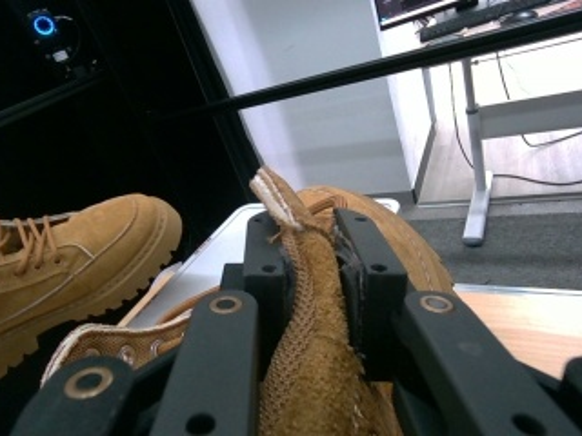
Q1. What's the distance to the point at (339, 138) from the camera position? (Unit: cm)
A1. 182.4 cm

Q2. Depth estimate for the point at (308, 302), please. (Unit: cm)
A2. 8.5 cm

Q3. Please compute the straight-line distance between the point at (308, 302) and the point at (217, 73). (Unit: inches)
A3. 61.6 in

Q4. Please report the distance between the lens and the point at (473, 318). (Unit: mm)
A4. 71 mm

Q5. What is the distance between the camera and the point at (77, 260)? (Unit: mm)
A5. 361 mm

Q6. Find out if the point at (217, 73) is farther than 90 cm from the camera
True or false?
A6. True

